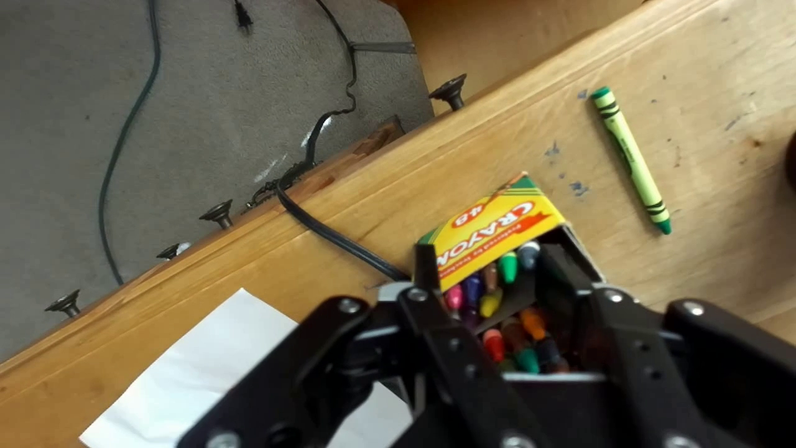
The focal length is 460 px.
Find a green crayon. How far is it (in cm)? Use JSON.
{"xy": [634, 163], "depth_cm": 23.9}
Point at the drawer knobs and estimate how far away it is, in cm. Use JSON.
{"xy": [449, 93], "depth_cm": 32.1}
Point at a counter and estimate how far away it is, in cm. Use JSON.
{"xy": [715, 93], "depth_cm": 23.2}
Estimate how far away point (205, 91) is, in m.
1.004
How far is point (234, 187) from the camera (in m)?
1.070
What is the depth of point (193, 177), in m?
1.069
